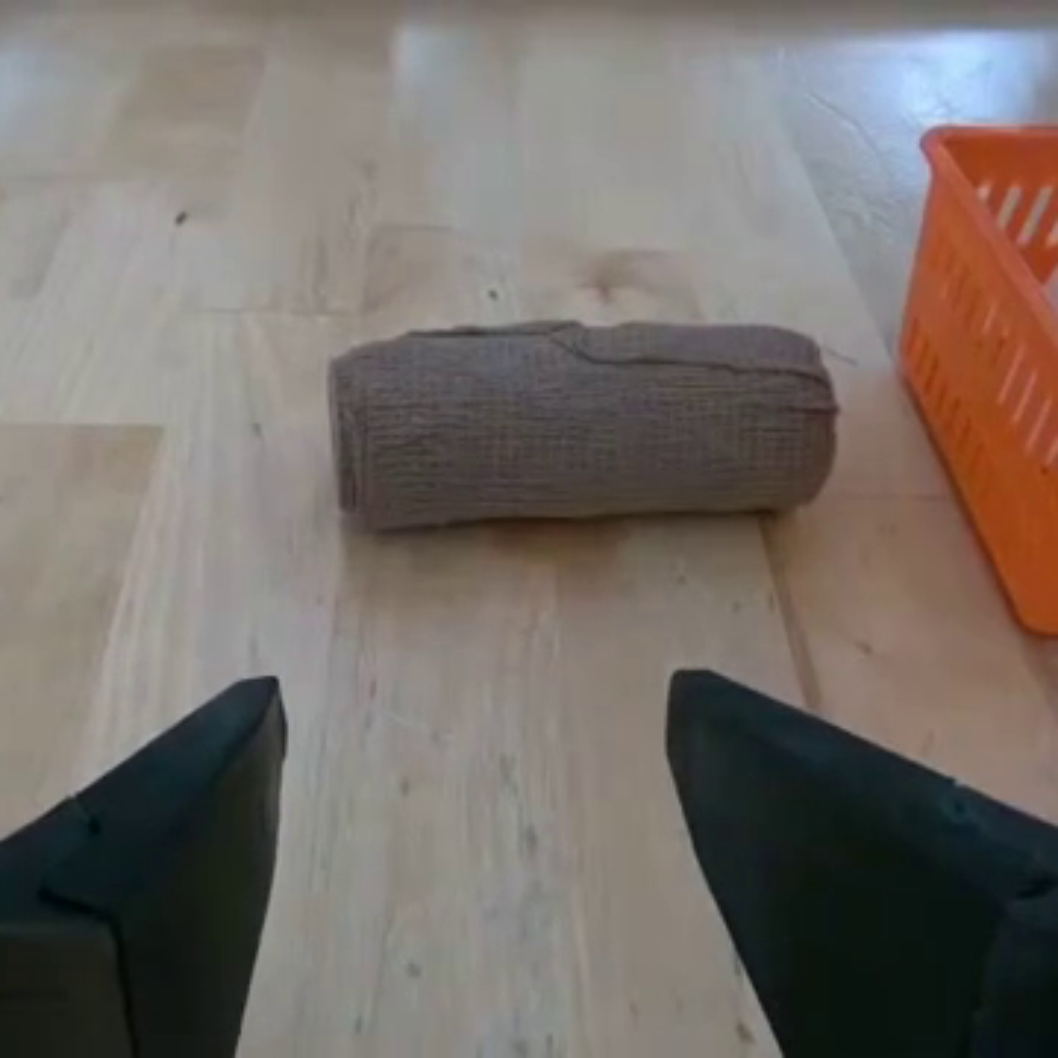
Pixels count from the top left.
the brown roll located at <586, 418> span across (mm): 41
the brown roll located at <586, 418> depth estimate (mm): 194
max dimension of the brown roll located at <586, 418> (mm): 106
